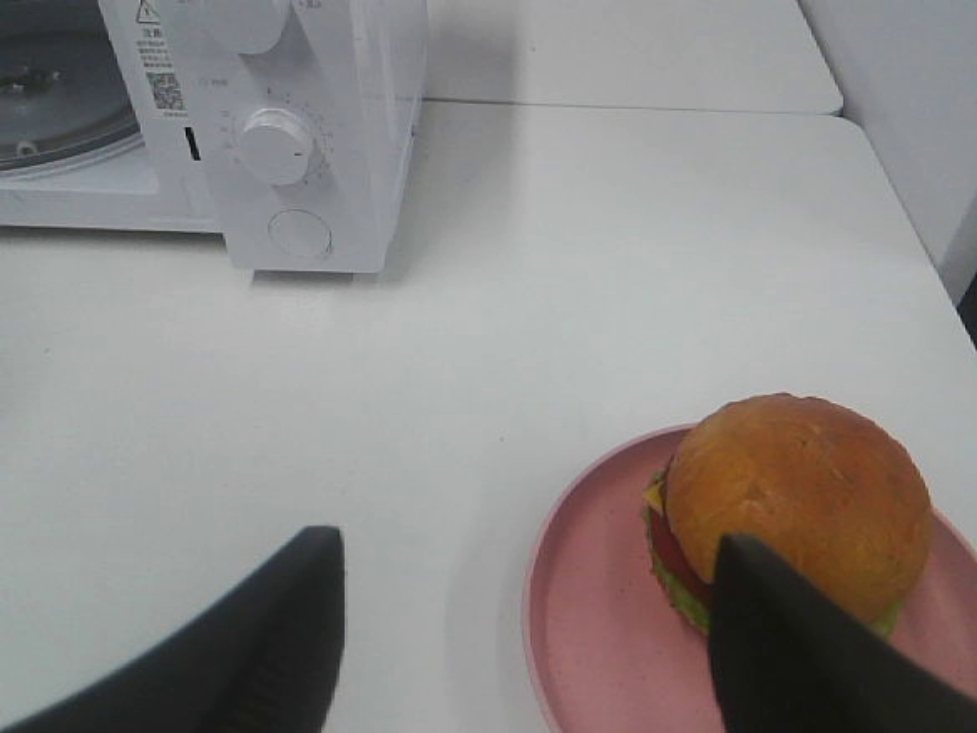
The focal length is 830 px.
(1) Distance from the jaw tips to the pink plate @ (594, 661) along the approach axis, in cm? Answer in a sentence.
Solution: The along-axis distance from the fingertips to the pink plate works out to 17.4 centimetres.
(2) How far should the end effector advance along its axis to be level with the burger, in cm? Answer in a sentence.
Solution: Along the tool axis, the burger sits beyond the tool tip by 15.2 centimetres.
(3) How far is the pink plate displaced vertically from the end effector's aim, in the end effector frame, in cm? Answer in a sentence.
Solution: In the wrist camera image, the vertical offset of the pink plate from the gripper's pointing line is 15.8 centimetres down.
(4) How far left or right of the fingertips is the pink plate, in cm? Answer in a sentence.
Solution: The side offset from the fingertips to the pink plate works out to 2.7 centimetres to the right.
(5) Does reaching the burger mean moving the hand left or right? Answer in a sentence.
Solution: Relative to the end effector, the burger falls on the right.
